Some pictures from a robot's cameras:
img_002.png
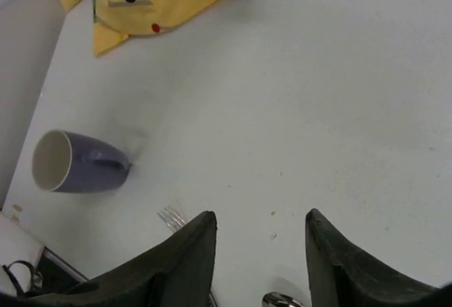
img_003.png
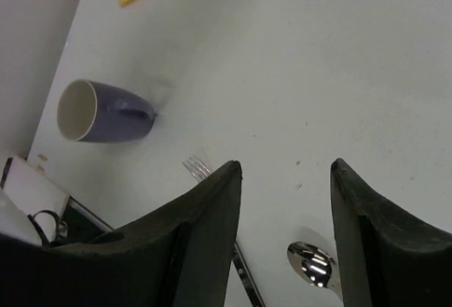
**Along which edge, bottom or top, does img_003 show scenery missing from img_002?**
Bottom.

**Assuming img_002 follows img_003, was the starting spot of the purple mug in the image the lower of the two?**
No.

